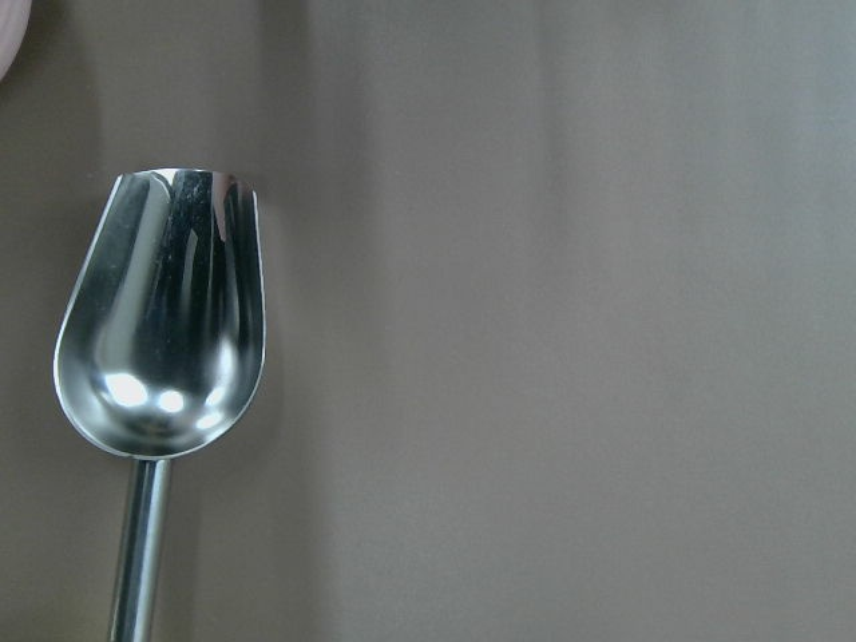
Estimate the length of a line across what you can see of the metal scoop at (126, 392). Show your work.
Real span ≈ 8.4 cm
Edges: (52, 366), (227, 429)
Span in the image = √((227 - 52)² + (429 - 366)²) = 186 px
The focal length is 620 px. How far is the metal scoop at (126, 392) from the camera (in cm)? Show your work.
Depth = focal length · real span / span in the image = 620 · 8.4 / 186 = 28.0 cm
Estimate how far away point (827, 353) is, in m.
0.339
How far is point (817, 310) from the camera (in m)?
0.338
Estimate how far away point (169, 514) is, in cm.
33.3
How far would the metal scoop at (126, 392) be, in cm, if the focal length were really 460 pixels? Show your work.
Depth = focal length · real span / span in the image = 460 · 8.4 / 186 = 20.8 cm
